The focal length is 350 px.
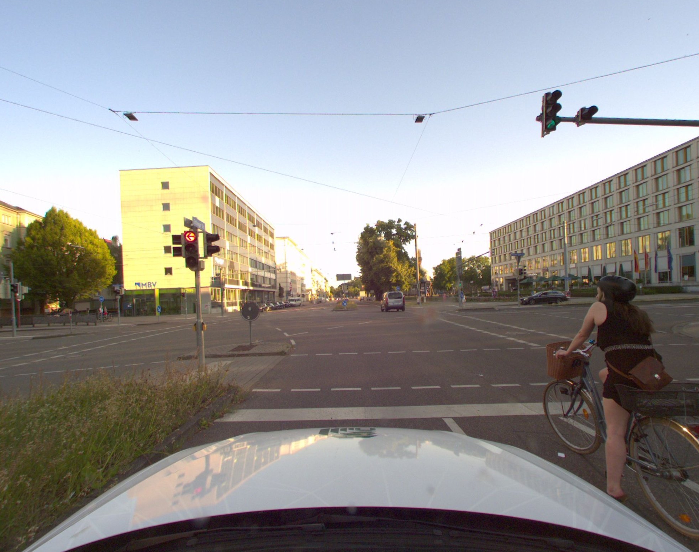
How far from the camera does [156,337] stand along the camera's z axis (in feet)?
55.2

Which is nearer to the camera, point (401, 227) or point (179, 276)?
point (179, 276)

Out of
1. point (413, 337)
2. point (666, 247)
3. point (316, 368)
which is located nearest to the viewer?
point (316, 368)

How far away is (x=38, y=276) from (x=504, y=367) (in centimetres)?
5542

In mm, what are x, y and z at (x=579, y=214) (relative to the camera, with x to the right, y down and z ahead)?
(51770, -13534, 80009)

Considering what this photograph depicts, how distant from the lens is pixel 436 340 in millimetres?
12186

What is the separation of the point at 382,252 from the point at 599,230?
46329 millimetres

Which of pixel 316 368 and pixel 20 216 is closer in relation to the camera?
pixel 316 368

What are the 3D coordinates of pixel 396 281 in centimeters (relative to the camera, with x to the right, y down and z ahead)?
(803, 107, 5978)

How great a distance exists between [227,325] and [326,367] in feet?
55.1

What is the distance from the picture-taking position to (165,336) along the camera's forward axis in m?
17.5

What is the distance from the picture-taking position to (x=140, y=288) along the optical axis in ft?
174

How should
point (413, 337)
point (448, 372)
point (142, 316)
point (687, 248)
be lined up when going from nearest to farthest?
point (448, 372) → point (413, 337) → point (142, 316) → point (687, 248)

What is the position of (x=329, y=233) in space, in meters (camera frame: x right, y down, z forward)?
(-1.27, -2.54, 21.68)

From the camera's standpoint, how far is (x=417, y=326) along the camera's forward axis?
681 inches

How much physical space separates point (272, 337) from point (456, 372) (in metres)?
9.30

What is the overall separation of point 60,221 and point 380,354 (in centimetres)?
5583

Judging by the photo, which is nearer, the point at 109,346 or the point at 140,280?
the point at 109,346

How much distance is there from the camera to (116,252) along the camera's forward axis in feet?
252

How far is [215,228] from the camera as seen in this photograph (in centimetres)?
5704

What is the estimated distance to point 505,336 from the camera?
1263 cm

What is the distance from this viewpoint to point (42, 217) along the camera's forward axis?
4628cm

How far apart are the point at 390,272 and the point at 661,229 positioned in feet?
150
